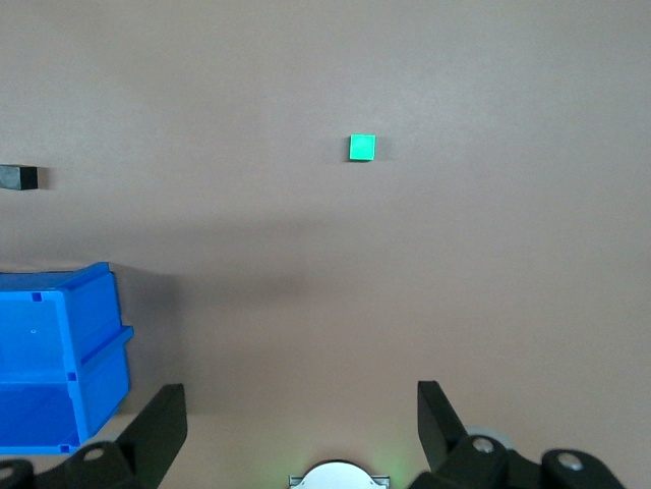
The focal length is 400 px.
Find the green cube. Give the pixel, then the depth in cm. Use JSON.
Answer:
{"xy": [363, 148], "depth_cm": 57.7}

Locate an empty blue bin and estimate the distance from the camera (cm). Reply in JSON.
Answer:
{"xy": [97, 347], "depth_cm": 60.0}

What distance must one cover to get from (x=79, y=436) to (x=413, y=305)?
0.533 m

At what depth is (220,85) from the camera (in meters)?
0.586

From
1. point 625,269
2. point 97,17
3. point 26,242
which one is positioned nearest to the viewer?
point 97,17

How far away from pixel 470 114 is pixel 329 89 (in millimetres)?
212

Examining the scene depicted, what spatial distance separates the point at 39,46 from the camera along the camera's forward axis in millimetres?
587

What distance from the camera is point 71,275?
60.5cm

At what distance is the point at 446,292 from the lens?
641 mm

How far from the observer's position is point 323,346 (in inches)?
26.56

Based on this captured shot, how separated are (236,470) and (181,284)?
37.7cm

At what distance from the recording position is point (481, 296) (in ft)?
2.098

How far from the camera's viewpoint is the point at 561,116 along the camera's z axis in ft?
1.872

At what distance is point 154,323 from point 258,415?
249 mm

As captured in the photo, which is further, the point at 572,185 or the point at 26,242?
the point at 26,242

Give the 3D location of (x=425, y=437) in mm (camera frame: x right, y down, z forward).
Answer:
(34, 66, 135)

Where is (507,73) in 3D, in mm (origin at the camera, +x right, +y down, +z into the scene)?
(257, -247, 561)

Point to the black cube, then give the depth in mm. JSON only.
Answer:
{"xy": [18, 178], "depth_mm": 595}

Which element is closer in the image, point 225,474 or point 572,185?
point 572,185

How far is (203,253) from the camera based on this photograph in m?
0.647
